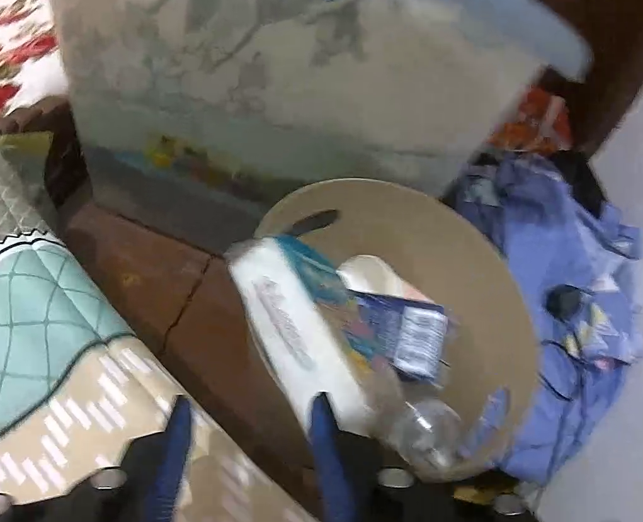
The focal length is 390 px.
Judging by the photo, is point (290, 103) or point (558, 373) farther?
point (558, 373)

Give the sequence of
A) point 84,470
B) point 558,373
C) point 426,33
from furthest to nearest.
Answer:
point 558,373, point 426,33, point 84,470

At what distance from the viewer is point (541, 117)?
830mm

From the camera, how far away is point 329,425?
0.323 feet

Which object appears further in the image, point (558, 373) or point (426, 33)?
point (558, 373)

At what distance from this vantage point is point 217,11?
0.720ft

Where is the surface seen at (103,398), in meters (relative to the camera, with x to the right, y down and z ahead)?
(-0.088, 0.055, 0.132)

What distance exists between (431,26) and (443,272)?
0.643ft

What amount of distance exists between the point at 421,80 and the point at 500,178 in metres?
0.483

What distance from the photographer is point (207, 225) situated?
0.414m

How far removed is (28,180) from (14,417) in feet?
1.011

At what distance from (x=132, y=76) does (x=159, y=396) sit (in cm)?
27.2

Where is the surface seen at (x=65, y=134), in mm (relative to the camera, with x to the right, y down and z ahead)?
(-301, -169, 381)

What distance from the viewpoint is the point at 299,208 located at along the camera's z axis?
0.261 metres

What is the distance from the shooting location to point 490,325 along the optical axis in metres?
0.290

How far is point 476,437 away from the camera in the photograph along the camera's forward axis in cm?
23.0

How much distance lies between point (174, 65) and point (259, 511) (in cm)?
30.0

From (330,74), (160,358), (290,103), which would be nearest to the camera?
(330,74)

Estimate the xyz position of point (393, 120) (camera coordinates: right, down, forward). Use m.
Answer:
(0.054, -0.101, 0.264)

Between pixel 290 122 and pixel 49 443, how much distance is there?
0.260 m

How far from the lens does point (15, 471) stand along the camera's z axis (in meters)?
0.102

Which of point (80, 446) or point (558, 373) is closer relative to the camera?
point (80, 446)

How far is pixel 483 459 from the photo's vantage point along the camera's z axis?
0.186 m
